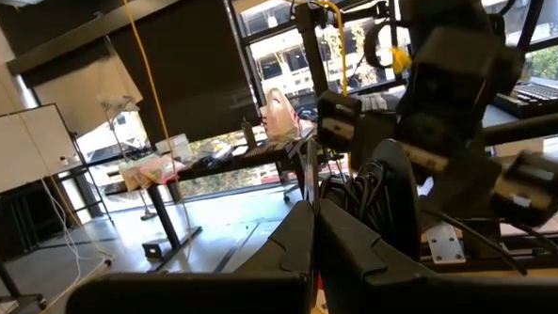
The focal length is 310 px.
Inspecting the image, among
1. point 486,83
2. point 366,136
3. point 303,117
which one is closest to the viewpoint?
point 486,83

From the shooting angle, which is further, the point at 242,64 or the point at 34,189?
the point at 34,189

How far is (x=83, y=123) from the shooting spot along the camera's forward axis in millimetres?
3924

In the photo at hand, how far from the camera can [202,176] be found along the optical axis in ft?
6.818

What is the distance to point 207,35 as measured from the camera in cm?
330.9

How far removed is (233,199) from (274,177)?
601 mm

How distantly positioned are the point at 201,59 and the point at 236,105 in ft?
2.077

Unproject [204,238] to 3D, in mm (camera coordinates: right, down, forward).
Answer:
(-737, 807, 2992)

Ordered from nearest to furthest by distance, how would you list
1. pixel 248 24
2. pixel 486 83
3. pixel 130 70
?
pixel 486 83, pixel 248 24, pixel 130 70

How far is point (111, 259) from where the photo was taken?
303.8cm

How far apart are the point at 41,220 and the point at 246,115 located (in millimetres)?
2982

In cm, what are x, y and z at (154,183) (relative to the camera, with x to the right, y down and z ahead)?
(-89.7, 19.4, 218.5)

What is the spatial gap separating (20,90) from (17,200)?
4.684ft

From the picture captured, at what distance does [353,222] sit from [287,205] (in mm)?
3163

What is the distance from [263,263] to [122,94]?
13.689 feet

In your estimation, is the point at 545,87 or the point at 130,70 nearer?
the point at 545,87

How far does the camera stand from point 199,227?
3277 millimetres

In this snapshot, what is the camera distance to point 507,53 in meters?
0.195

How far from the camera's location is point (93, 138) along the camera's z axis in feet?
12.891

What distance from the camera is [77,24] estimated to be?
3598 mm

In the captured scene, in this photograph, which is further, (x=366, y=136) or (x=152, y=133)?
(x=152, y=133)

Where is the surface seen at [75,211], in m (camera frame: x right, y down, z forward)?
(-2.800, 0.759, 4.129)

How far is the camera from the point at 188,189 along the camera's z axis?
13.101ft
